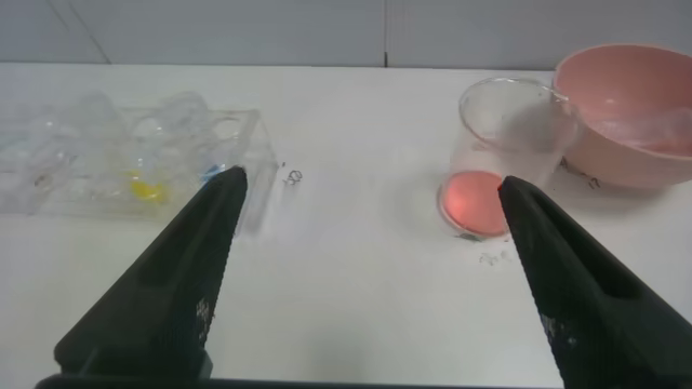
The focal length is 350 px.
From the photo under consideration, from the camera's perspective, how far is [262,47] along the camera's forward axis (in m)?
0.451

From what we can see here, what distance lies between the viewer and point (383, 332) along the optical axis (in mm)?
256

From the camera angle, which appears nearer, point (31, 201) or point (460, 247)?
point (460, 247)

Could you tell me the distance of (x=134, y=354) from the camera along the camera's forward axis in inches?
2.46

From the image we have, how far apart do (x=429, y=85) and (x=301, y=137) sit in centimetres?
17.2

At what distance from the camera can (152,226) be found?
1.071ft

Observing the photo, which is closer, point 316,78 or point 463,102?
point 463,102

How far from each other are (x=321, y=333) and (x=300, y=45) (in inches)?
13.79

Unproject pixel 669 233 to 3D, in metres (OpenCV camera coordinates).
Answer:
(0.273, 0.030, 0.290)

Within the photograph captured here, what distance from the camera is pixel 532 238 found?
99 mm

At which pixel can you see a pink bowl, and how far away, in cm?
[633, 102], 34.1 cm

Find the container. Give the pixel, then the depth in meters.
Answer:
(510,124), 0.269 meters

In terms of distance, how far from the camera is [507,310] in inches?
10.24

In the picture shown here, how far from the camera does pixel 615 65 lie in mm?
336

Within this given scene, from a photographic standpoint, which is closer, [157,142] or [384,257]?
[384,257]

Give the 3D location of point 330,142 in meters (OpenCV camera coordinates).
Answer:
(-0.014, -0.061, 0.378)

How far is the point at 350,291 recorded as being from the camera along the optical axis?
0.908ft

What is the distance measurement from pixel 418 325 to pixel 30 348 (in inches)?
11.60

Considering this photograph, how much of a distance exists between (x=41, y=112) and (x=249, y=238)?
36.2 cm
